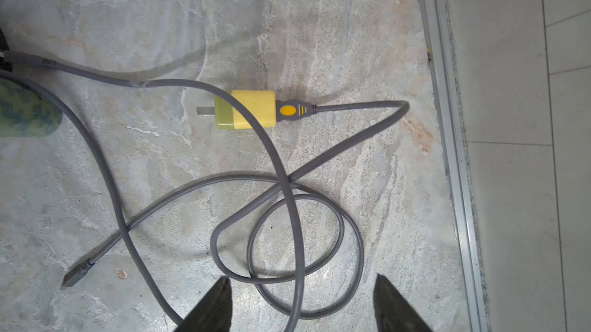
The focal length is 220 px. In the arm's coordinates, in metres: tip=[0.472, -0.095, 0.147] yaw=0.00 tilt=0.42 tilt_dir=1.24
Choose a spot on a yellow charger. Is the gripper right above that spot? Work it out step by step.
Yellow charger: pixel (261, 105)
Going straight down, the gripper lands at: (282, 204)
Error right in the image ≈ -0.019 m
Error up in the image ≈ 0.084 m
Image right, in the arm's axes = (cos(yaw), sin(yaw)) = (cos(0.00), sin(0.00)) = (1.000, 0.000)
Image up, in the arm's axes = (-sin(yaw), cos(yaw)) = (0.000, 1.000)
Move = error right × image right + error up × image up = -0.019 × (1.000, 0.000) + 0.084 × (0.000, 1.000) = (-0.019, 0.084) m
Target = tip + move = (0.472, -0.095) + (-0.019, 0.084) = (0.453, -0.011) m
Distance to move = √((-0.019)² + 0.084²) = 0.086 m
Lined up (within 0.02 m)? 0.086 ≥ 0.02, so no
